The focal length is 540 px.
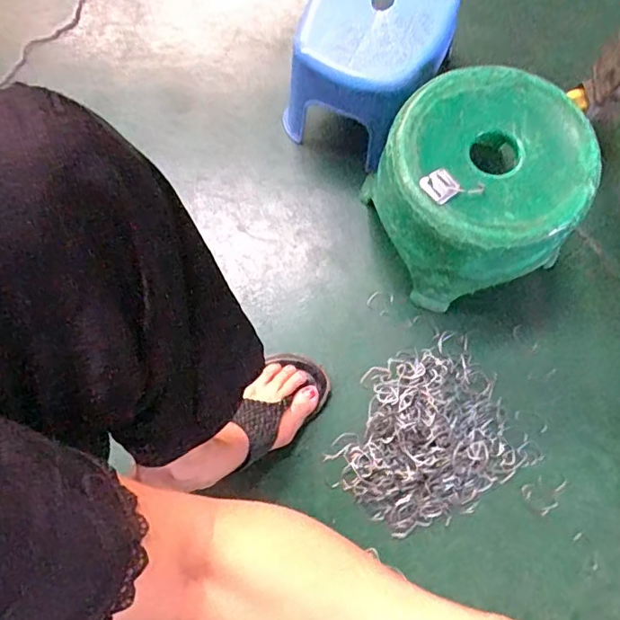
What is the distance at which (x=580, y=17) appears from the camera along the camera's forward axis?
0.85 m

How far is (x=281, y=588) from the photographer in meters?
0.27

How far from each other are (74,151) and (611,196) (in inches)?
27.71

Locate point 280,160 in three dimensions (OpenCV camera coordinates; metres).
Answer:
(-0.040, -0.205, 0.739)

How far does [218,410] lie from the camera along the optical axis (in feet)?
1.49

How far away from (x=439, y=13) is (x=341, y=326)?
15.51 inches

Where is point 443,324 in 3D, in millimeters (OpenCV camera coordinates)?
(162, 18, 657)

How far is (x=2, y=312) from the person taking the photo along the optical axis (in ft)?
0.82

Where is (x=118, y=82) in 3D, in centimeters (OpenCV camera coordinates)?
(-27.3, -32.4, 76.8)

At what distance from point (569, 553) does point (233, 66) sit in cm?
75.2

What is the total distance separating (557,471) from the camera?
61.5 centimetres

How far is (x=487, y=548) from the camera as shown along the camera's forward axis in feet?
1.93

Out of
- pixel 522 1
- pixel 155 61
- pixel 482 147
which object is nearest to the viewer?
pixel 482 147

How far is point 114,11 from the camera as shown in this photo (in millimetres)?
801

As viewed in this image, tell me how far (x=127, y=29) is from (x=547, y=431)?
2.591 feet

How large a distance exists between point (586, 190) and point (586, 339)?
20.1 centimetres

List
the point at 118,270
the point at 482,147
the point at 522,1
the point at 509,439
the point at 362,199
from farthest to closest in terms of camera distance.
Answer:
the point at 522,1 > the point at 362,199 > the point at 509,439 > the point at 482,147 > the point at 118,270

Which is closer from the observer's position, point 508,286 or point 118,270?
point 118,270

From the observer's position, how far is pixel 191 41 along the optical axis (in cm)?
79.2

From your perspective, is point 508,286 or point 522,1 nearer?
point 508,286

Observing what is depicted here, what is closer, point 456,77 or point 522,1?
point 456,77

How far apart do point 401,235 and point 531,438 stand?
0.28 metres

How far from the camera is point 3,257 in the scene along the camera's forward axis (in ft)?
0.79
